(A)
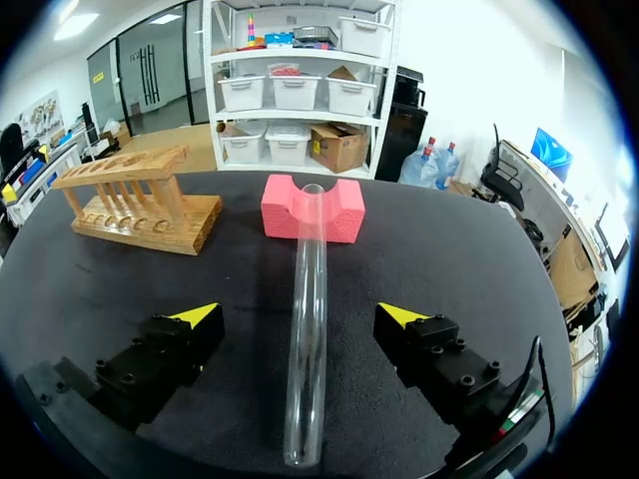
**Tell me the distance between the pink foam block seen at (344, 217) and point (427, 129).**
About 206.3 cm

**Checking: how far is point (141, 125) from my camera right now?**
About 260.2 cm

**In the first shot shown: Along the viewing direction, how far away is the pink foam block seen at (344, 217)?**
About 16.4 cm

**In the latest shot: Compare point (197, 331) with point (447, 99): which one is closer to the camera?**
Point (197, 331)

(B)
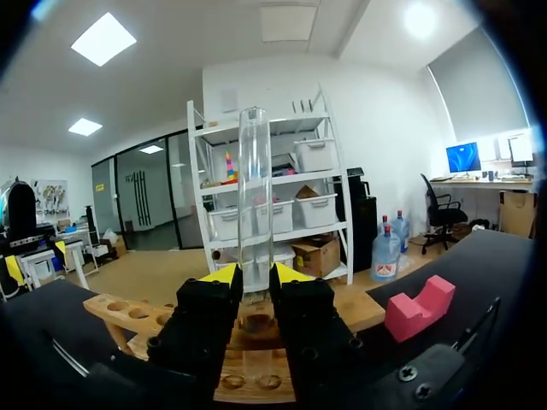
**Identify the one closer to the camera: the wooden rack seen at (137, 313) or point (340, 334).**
Point (340, 334)

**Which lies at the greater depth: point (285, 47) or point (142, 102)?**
Point (142, 102)

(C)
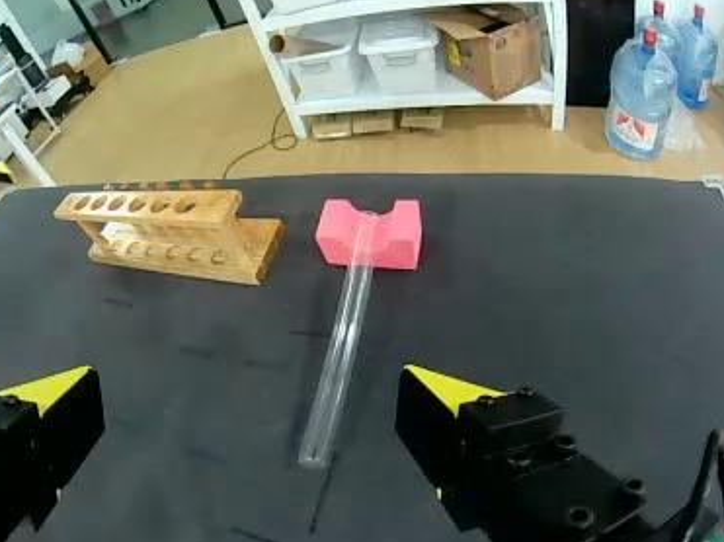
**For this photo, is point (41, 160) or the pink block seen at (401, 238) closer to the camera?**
The pink block seen at (401, 238)

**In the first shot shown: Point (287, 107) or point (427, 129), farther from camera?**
Point (427, 129)

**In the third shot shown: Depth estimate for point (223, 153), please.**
About 186.5 cm

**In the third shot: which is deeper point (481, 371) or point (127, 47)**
Point (127, 47)

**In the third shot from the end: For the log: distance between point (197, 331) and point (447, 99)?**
About 223.9 cm

